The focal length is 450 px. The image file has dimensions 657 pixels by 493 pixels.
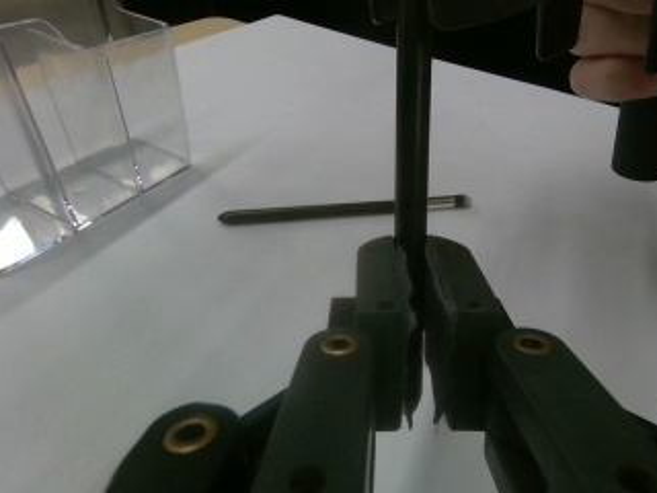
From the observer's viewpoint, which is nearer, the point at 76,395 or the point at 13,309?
the point at 76,395

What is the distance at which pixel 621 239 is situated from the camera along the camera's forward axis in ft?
0.861

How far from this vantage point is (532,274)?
0.236m

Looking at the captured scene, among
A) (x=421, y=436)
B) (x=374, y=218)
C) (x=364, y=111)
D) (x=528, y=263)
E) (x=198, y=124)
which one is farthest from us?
(x=364, y=111)

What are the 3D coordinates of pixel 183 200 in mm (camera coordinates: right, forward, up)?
(-84, 269, 27)

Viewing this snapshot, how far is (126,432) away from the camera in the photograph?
0.542 feet

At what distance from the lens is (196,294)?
215mm

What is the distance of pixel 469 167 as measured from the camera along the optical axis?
0.318 m

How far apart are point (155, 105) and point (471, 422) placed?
0.235 metres

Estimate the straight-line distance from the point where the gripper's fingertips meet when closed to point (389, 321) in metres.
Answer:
0.036

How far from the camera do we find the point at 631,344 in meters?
0.201

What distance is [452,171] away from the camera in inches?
12.26

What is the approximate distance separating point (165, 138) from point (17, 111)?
0.267 feet

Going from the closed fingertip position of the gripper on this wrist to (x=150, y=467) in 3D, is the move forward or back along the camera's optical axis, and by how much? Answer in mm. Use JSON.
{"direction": "back", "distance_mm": 58}

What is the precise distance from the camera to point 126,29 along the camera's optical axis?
256mm

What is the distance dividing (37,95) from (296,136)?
169mm

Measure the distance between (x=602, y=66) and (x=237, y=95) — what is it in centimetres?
28.7

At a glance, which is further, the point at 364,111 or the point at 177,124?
the point at 364,111

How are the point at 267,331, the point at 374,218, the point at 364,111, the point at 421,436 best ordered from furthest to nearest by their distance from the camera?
the point at 364,111, the point at 374,218, the point at 267,331, the point at 421,436

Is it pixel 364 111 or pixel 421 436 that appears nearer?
pixel 421 436

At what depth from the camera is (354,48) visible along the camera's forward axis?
0.490m

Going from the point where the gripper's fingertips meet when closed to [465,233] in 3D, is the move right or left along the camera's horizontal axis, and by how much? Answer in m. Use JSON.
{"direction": "right", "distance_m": 0.062}

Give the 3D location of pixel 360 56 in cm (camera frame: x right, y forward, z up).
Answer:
(3.5, 47.3, 20.3)

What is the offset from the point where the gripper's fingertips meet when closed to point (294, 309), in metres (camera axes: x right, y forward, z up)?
(-0.035, 0.099, -0.022)

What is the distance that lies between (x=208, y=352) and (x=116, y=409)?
1.51 inches

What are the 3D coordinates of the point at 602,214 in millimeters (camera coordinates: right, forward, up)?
(183, 280, 21)

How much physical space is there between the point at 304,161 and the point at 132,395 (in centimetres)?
18.5
